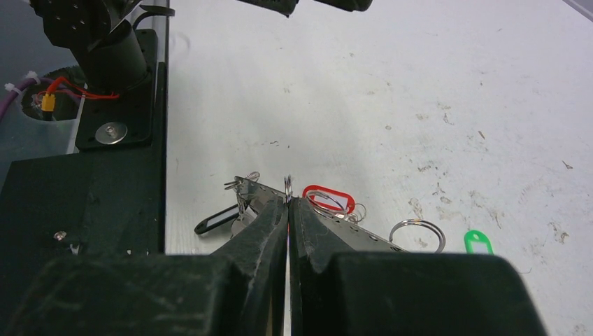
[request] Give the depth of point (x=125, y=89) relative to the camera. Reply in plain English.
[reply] 13.0 inches or so.
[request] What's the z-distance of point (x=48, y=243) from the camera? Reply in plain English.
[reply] I'd estimate 9.5 inches.
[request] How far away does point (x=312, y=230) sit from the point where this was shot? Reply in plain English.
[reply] Estimated at 3.9 inches.
